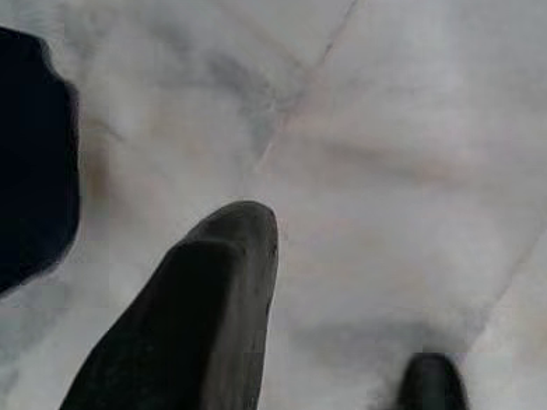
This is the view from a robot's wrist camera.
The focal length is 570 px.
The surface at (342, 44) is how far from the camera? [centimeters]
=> 67.3
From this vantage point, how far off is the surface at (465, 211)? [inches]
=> 24.5
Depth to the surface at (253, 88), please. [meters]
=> 0.699
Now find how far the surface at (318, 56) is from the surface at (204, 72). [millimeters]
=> 146
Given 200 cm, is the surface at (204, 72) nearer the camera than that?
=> Yes
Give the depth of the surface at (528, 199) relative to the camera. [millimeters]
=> 605
